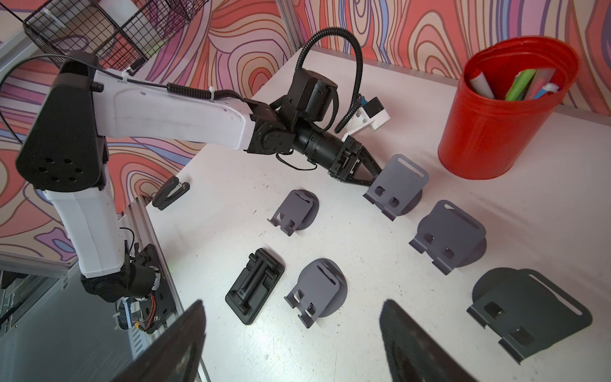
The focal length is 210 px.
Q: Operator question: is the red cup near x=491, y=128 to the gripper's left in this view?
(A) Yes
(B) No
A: B
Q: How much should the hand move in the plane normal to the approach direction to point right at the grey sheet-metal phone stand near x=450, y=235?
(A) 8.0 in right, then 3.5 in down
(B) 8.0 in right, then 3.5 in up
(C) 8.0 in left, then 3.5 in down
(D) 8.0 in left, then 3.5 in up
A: A
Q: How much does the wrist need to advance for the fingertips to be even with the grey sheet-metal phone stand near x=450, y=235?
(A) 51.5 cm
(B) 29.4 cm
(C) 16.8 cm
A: C
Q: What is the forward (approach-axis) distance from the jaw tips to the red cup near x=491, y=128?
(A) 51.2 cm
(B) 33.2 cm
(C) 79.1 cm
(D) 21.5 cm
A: D
